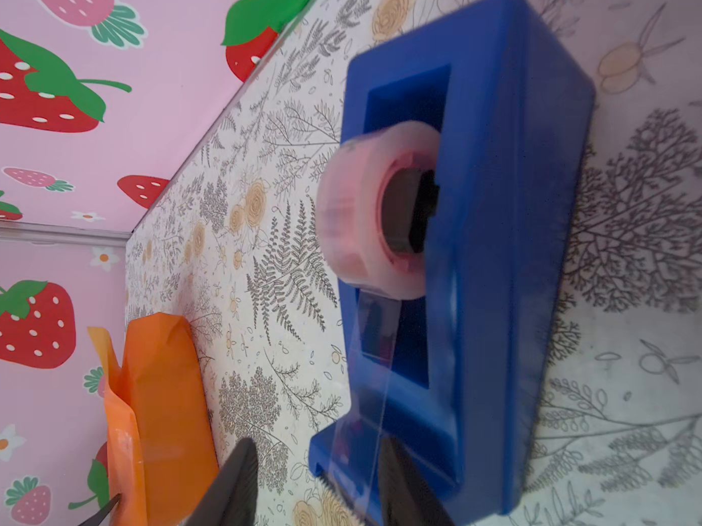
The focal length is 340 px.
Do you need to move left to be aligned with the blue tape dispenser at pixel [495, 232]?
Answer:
no
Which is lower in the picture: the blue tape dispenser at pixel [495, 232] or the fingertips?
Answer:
the fingertips
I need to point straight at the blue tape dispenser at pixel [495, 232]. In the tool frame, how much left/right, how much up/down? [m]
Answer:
0.048 to the right / 0.054 up
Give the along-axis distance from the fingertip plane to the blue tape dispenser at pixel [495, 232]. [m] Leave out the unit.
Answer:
0.025
